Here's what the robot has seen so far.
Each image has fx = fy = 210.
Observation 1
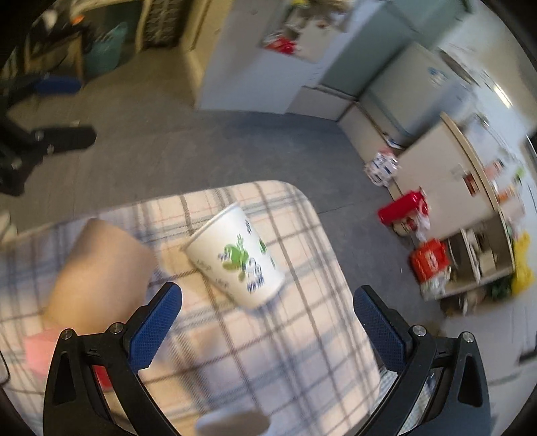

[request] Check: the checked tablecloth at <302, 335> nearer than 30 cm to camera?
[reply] Yep.
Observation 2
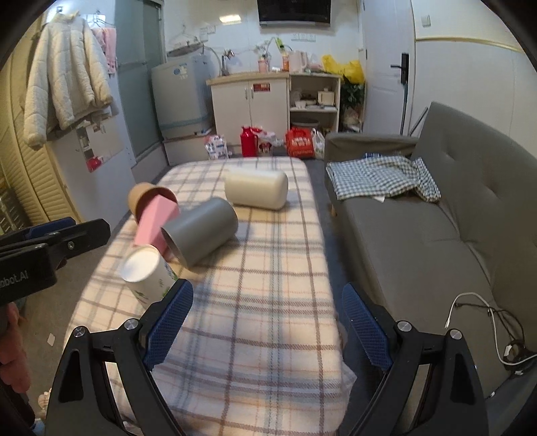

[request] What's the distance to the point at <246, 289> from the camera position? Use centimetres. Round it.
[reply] 26 cm or so.
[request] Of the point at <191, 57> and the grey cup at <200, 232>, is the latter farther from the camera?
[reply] Nope.
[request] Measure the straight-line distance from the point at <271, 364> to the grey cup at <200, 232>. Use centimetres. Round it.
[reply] Somewhere around 19 cm.
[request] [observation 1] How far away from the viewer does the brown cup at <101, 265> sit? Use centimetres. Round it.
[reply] Somewhere near 10 cm.
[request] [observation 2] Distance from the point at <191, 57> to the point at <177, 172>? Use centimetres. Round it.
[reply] They're about 156 cm apart.
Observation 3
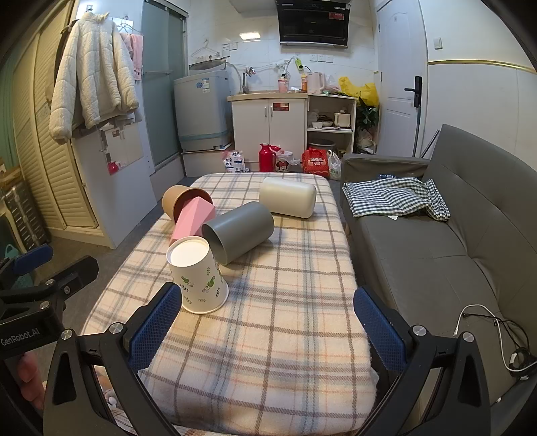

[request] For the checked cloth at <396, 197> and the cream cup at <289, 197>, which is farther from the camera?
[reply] It would be the checked cloth.
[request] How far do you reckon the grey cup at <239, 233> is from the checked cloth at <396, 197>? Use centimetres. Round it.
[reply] My estimate is 83 cm.
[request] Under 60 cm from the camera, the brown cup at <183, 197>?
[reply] Yep.
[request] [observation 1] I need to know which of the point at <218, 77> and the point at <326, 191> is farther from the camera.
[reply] The point at <326, 191> sits farther back.
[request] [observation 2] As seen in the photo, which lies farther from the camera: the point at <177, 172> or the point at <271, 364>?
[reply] The point at <177, 172> is the farther one.
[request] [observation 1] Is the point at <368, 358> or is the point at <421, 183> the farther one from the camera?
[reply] Farther: the point at <421, 183>
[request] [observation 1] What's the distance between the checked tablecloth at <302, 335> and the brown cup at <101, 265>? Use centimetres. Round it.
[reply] 21 cm
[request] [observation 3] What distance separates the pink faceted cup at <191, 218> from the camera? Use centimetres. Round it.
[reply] About 32 cm from the camera.
